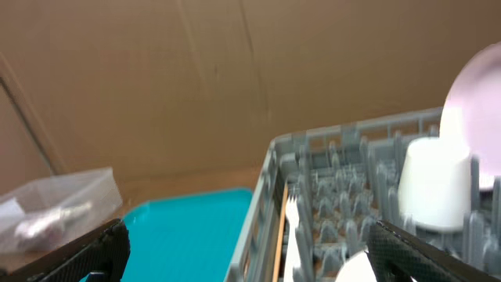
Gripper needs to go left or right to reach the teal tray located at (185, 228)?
Left, no doubt.
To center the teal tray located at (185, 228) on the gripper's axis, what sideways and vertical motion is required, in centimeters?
It's 12.5 cm left and 29.0 cm down.
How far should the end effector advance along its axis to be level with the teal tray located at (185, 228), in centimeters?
30.4 cm forward.
